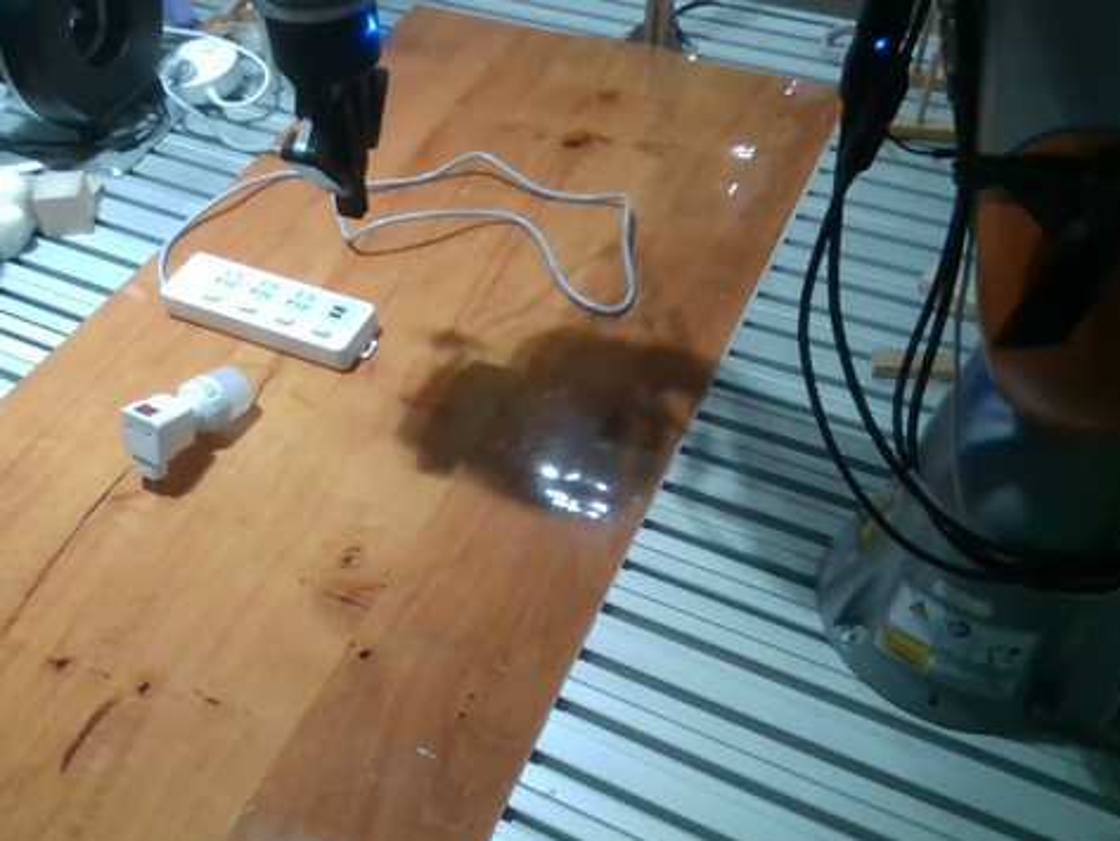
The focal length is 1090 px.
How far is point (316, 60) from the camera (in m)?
0.71
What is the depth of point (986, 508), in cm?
66.1
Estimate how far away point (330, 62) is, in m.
0.71
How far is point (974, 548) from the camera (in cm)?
66.9
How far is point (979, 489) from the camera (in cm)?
66.5
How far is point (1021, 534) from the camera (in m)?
0.65
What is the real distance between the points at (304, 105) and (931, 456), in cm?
47.3
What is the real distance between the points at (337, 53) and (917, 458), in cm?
45.9
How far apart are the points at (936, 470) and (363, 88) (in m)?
0.46
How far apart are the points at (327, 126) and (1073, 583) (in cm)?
56.4
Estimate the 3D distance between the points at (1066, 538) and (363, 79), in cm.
54.7
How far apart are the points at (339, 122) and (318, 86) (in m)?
0.04
